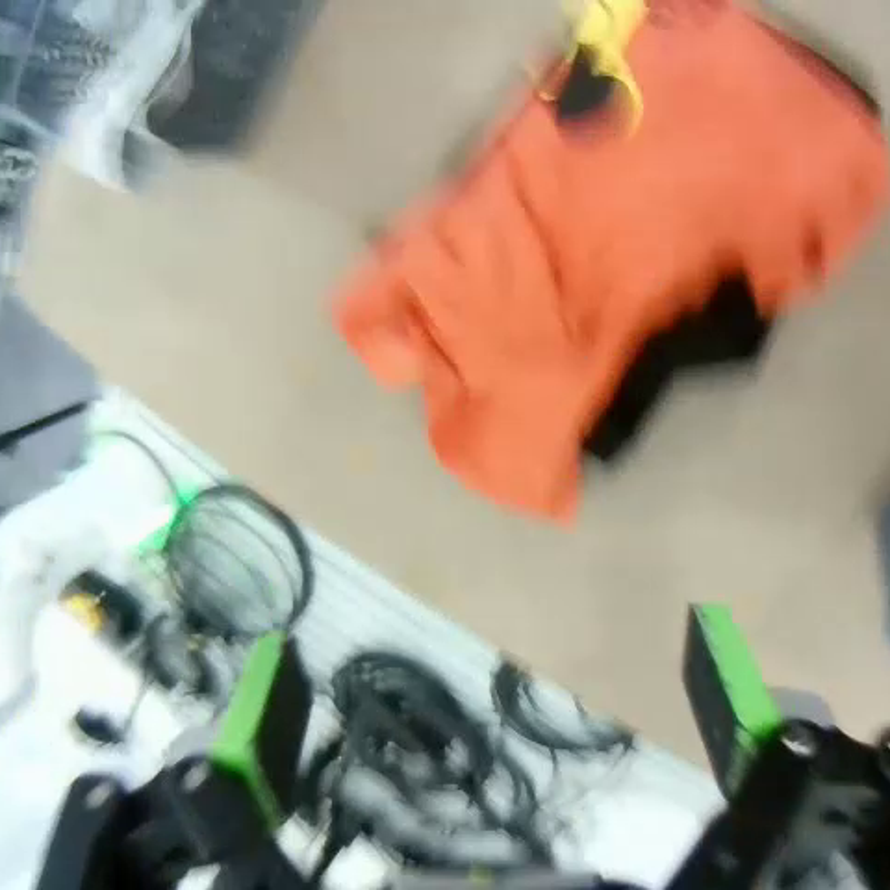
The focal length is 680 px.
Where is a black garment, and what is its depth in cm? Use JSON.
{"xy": [729, 332], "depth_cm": 38.0}
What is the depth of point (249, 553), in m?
0.809
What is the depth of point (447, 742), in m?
0.797
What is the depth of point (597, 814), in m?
0.737
